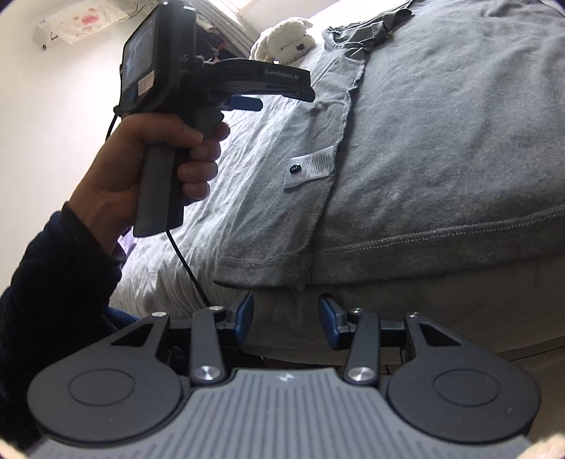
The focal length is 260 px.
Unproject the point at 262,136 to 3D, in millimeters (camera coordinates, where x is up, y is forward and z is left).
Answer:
(141, 360, 31)

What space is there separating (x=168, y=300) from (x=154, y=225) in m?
0.17

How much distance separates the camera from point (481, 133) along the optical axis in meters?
0.11

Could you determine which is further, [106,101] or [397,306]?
[106,101]

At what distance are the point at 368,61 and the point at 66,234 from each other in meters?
0.39

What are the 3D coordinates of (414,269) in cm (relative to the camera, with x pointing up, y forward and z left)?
(-1.7, 11.5, -6.3)

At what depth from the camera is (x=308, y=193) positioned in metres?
0.19

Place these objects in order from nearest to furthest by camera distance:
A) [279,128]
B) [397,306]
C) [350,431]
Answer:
[350,431]
[397,306]
[279,128]

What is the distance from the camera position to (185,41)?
0.14 m

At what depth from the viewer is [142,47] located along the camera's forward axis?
137mm

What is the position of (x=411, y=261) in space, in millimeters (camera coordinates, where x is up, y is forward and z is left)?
(-13, 117, -62)

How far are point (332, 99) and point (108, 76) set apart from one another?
2.32 meters

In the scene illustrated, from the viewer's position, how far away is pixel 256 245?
0.655 ft

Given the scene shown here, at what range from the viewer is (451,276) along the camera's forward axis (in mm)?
103

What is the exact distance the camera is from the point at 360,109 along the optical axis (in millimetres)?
222

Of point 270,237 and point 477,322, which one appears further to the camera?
point 270,237

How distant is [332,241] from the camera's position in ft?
0.51

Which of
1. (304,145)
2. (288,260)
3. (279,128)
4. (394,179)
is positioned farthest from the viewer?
(279,128)

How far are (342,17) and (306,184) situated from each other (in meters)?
0.81

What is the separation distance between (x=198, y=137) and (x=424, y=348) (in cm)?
19.2

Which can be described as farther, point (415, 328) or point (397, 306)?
point (397, 306)

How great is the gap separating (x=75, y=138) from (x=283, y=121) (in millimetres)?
1871

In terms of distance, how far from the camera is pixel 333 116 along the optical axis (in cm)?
23.6
